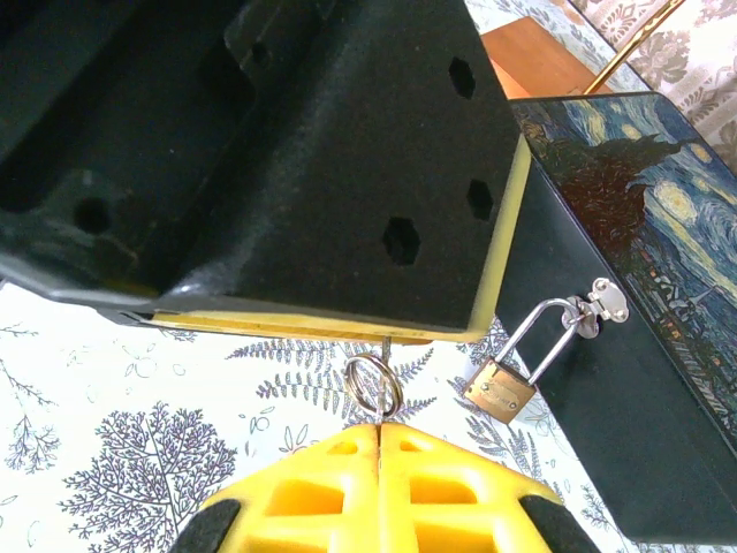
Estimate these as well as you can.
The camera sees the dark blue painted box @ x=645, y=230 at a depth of 0.24 m.
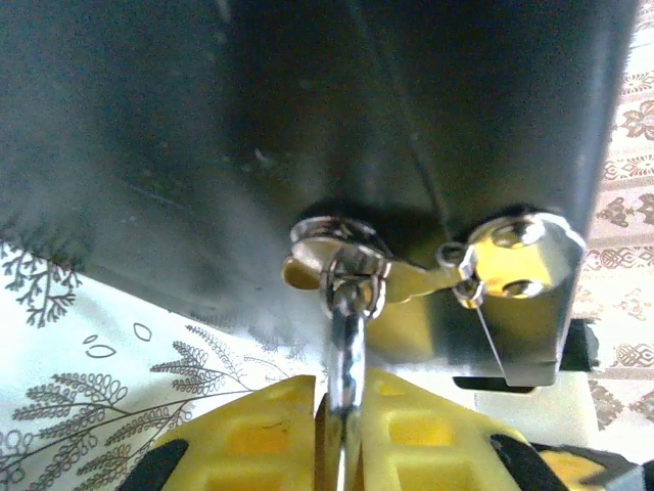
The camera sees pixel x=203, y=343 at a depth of 0.11 m.
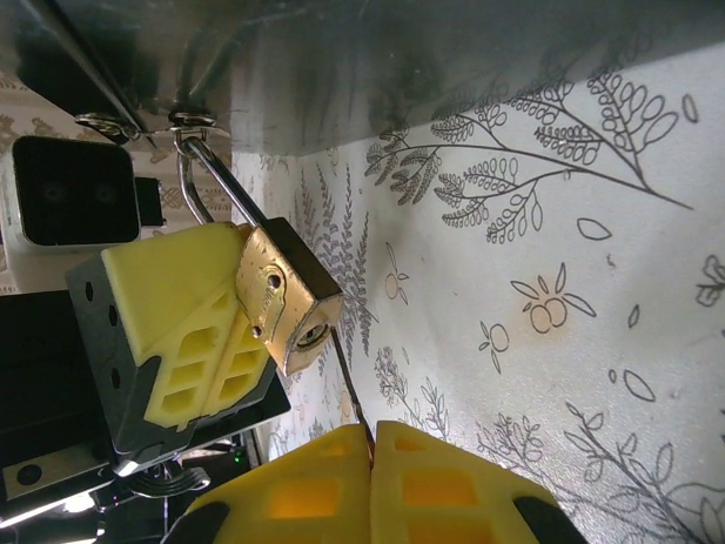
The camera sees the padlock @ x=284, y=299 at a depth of 0.10 m.
